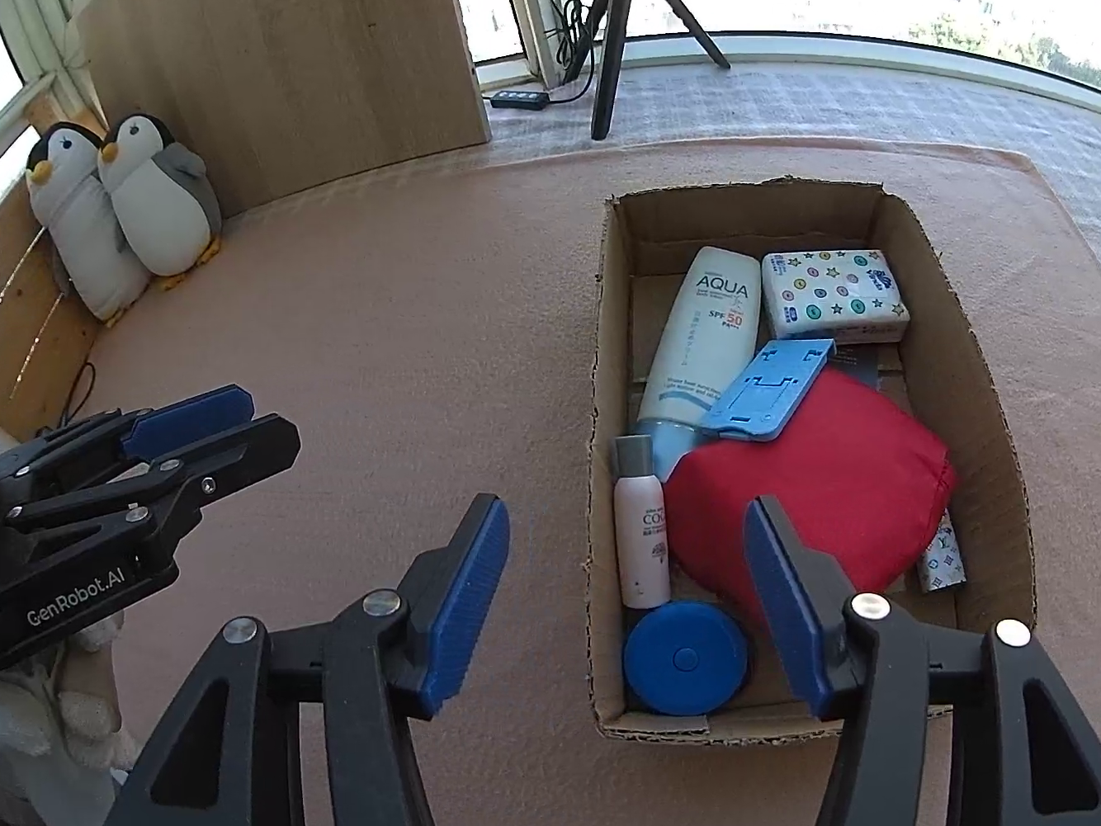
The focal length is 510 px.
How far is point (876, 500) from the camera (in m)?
0.174
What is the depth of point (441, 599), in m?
0.076
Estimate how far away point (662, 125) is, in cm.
42.0
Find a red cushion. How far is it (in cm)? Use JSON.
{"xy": [862, 480], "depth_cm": 17.9}
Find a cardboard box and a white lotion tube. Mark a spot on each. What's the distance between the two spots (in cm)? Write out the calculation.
Cardboard box: pixel (935, 372), depth ~ 22.0 cm
White lotion tube: pixel (706, 346), depth ~ 23.9 cm
Gap across the image ~ 11.7 cm
Depth gap = 23.9 - 22.0 = 1.9 cm
Distance = sqrt(gap across the image**2 + depth gap**2) = sqrt(11.7**2 + 1.9**2) = 11.9 cm
